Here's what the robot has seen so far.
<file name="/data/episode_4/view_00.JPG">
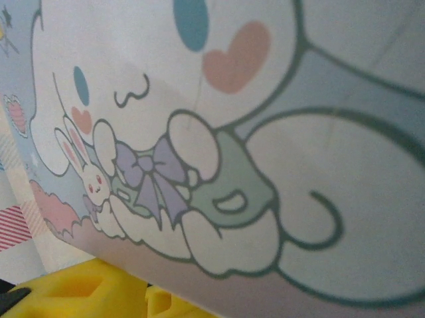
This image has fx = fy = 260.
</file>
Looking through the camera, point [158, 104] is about 2 inches away.
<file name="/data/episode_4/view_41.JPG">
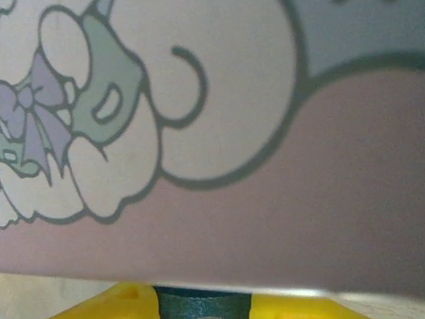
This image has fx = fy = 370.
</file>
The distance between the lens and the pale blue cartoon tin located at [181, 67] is 2 inches.
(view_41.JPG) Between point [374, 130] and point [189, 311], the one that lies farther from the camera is point [189, 311].
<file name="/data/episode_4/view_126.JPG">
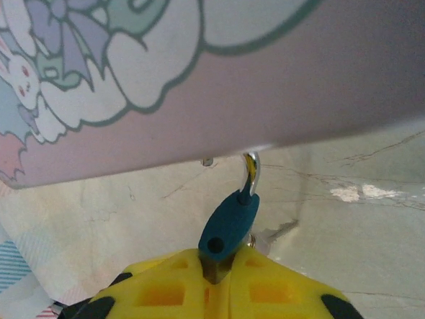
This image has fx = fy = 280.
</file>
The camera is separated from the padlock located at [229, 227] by 4 inches.
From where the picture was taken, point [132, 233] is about 9 inches away.
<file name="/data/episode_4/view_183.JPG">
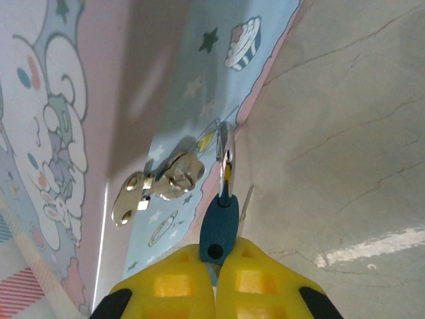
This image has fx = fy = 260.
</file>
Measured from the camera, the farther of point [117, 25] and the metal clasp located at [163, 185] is the metal clasp located at [163, 185].
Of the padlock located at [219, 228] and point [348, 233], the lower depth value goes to the padlock located at [219, 228].
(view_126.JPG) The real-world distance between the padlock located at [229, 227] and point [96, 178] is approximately 7 inches.
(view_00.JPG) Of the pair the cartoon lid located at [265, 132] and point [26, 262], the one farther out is point [26, 262].
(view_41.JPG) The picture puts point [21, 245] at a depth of 3 inches.
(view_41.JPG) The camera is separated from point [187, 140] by 2 inches.
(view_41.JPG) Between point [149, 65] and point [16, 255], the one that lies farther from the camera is point [16, 255].
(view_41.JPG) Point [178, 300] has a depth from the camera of 3 inches.
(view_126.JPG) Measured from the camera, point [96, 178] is 9 inches away.
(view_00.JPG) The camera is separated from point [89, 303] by 2 inches.
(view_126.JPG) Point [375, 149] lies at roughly 4 inches from the camera.
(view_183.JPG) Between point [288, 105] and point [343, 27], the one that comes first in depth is point [343, 27].
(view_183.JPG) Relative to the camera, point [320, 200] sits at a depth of 4 inches.
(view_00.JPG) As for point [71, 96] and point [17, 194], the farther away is point [17, 194].
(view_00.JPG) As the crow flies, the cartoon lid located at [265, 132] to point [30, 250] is 29 inches.
